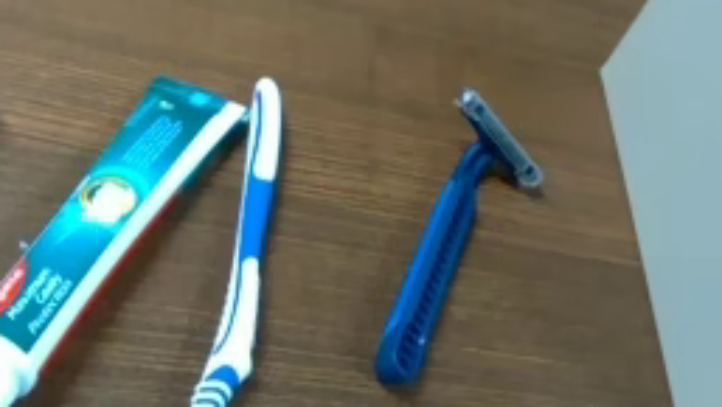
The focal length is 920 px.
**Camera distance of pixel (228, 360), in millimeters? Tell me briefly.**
The camera is separated from pixel (228, 360) by 239mm.

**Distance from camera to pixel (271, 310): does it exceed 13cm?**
Yes

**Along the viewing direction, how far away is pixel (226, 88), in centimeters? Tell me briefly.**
From the viewpoint of this photo, pixel (226, 88) is 31.7cm away.

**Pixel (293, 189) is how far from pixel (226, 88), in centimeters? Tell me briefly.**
The actual distance between pixel (226, 88) and pixel (293, 189) is close to 4.8cm.

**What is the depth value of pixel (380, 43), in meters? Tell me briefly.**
The distance between the lens and pixel (380, 43) is 0.360m.

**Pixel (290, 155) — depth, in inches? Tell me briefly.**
Pixel (290, 155) sits 12.1in from the camera.

